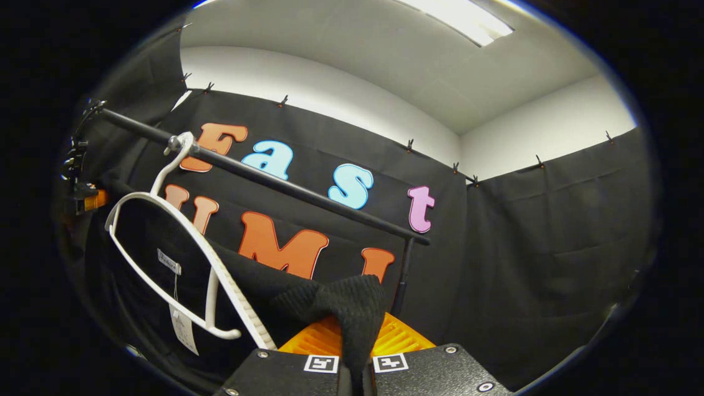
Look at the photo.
Prompt: Depth check: which is nearer the camera, the black rail at pixel (280, 184) or the spot at (335, 171)?
Response: black rail at pixel (280, 184)

Prompt: Measured from the camera, is the spot at (436, 121) farther than the spot at (211, 209)? Reply YES or NO.
Response: YES.

Prompt: Estimate the distance that separates the spot at (211, 209) and the black rail at pixel (280, 184). (Unit: centimetres) Just the number.
Response: 72.2

